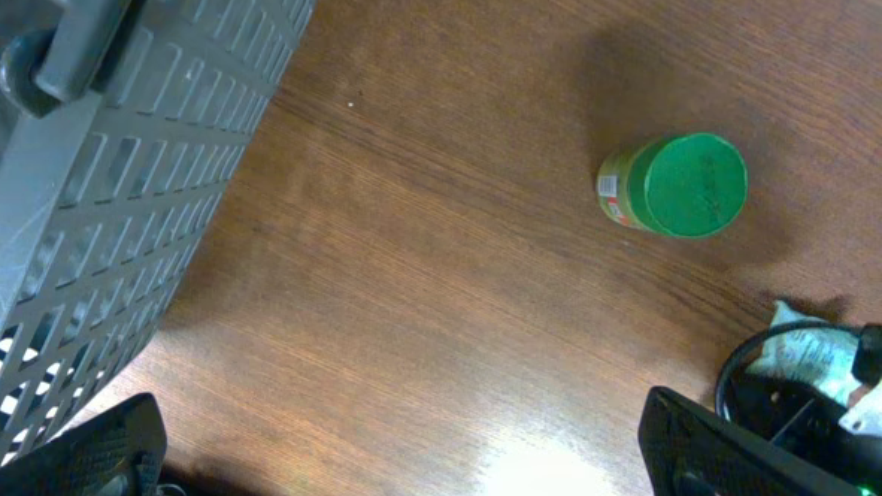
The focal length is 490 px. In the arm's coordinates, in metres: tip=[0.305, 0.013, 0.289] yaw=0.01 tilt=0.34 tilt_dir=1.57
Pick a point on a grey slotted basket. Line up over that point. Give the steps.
Grey slotted basket: at (117, 168)
Going straight down, the gripper lands at: (405, 246)
Offset right in the picture ≈ -0.108 m
Offset up in the picture ≈ 0.053 m
Picture right, in the arm's axes = (cos(yaw), sin(yaw)) = (cos(0.01), sin(0.01)) = (1.000, 0.010)
Picture up, in the arm's axes = (-sin(yaw), cos(yaw)) = (-0.010, 1.000)
Move = offset right * picture right + offset up * picture up = -0.108 * (1.000, 0.010) + 0.053 * (-0.010, 1.000) = (-0.109, 0.052) m
Target = tip + move = (0.305, 0.013) + (-0.109, 0.052) = (0.196, 0.065) m
Length of the move = sqrt((-0.109)^2 + 0.052^2) = 0.121 m
Lined up before the move (within 0.02 m)? 0.121 >= 0.02, so no
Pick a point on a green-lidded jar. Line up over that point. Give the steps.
Green-lidded jar: at (670, 184)
Going straight down, the gripper lands at: (405, 246)
Offset right in the picture ≈ 0.168 m
Offset up in the picture ≈ 0.050 m
Picture right, in the arm's axes = (cos(yaw), sin(yaw)) = (cos(0.01), sin(0.01)) = (1.000, 0.010)
Picture up, in the arm's axes = (-sin(yaw), cos(yaw)) = (-0.010, 1.000)
Move = offset right * picture right + offset up * picture up = 0.168 * (1.000, 0.010) + 0.050 * (-0.010, 1.000) = (0.168, 0.052) m
Target = tip + move = (0.305, 0.013) + (0.168, 0.052) = (0.473, 0.065) m
Length of the move = sqrt(0.168^2 + 0.052^2) = 0.176 m
Lined up before the move (within 0.02 m)? 0.176 >= 0.02, so no
